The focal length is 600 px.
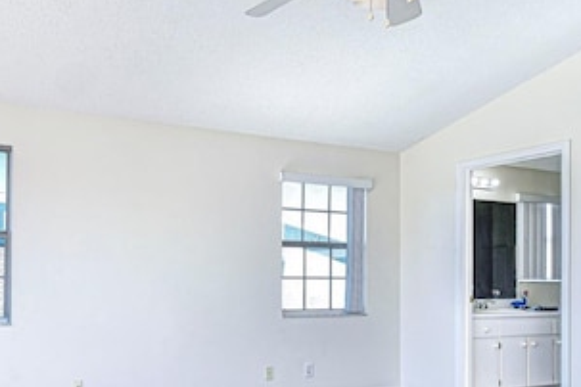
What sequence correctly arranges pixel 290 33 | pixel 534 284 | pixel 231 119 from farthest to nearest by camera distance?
1. pixel 534 284
2. pixel 231 119
3. pixel 290 33

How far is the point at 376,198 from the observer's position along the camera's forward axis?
5.76 metres

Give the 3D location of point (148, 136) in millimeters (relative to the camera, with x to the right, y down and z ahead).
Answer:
(-1078, -427, 4522)

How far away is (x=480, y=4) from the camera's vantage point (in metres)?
3.98

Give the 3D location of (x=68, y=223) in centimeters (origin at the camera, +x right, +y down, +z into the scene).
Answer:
(-156, 20, 405)

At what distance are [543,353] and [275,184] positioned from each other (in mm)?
2924

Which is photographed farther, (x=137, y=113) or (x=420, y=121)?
(x=420, y=121)

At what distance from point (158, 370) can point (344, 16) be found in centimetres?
272

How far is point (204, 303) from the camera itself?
4.64 meters

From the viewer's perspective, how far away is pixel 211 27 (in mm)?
3609

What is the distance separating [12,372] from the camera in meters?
3.68

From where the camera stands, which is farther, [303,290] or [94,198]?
[303,290]

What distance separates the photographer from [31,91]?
3826 mm

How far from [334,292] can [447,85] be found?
6.36 feet

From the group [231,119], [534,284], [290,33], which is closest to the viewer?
[290,33]

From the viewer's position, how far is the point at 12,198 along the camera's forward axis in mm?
3840

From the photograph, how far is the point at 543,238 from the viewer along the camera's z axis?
6.51 metres

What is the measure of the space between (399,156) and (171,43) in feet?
9.47

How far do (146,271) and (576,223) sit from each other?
3.01 metres

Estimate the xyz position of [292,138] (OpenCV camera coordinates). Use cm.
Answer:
(-2, -44, 525)

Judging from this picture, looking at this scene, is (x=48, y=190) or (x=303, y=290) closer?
(x=48, y=190)

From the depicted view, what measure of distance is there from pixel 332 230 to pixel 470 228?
1.11m

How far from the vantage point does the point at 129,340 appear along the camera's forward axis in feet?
13.9
